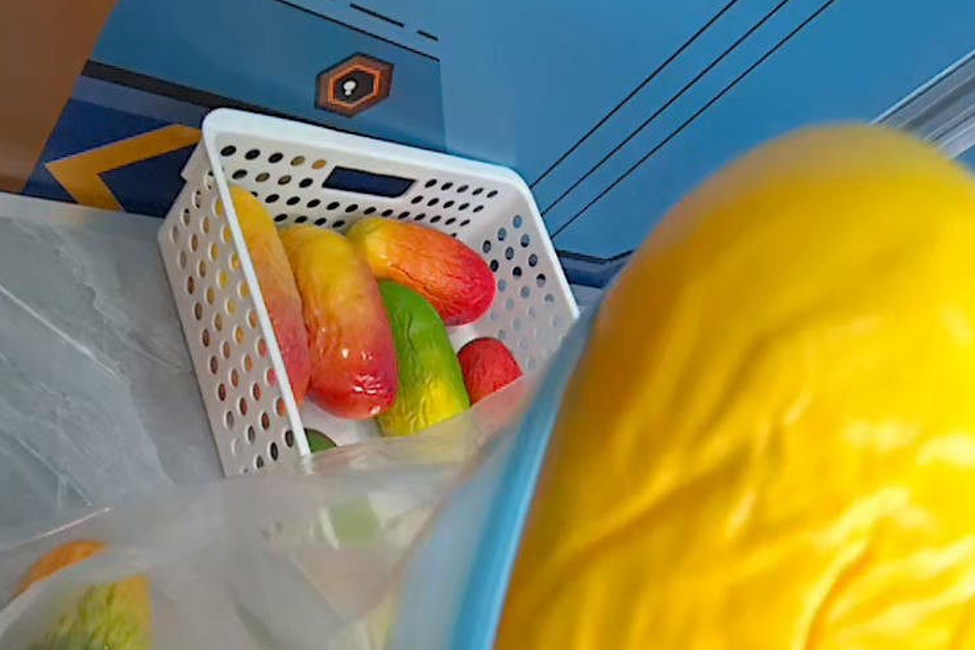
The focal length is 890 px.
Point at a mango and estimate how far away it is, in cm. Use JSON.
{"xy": [415, 255], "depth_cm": 56.5}
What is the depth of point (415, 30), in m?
0.469
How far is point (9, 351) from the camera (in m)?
0.418
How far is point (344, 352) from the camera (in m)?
0.499
